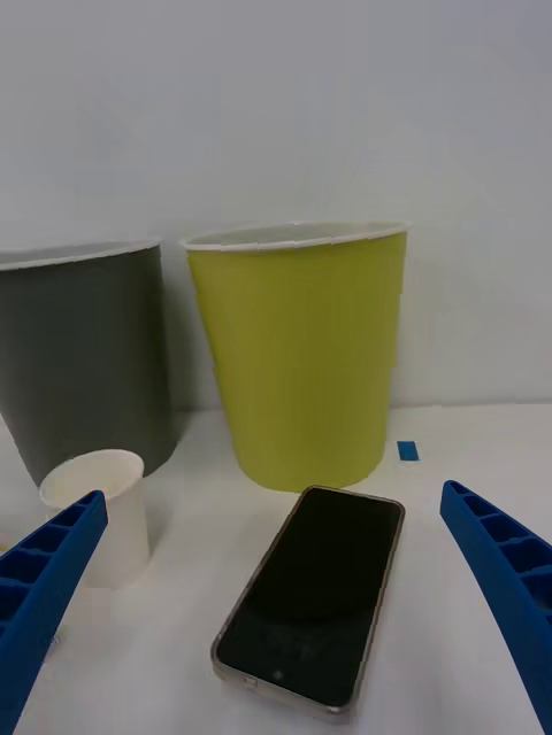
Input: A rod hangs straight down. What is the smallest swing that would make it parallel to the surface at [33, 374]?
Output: ~6 deg
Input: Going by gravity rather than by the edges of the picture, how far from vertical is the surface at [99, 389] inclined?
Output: ~7 deg
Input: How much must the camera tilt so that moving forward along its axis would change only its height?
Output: ~69 deg
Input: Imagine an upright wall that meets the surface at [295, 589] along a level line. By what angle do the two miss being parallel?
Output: ~89 deg
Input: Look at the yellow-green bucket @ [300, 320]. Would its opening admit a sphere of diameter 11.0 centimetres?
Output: yes
